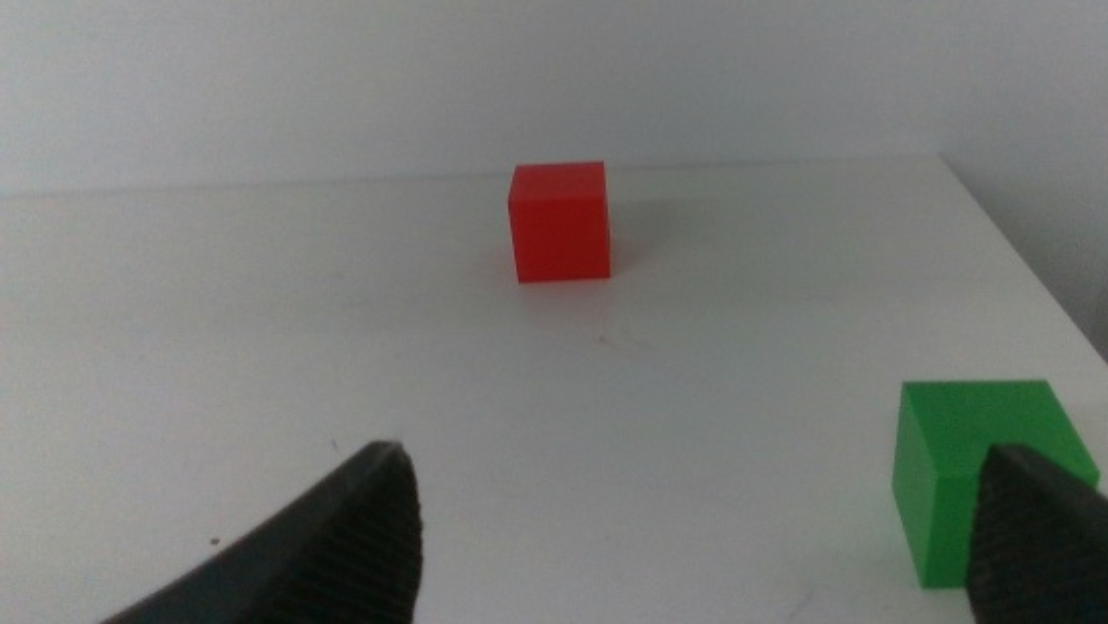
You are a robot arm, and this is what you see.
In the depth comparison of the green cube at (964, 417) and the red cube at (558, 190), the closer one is the green cube.
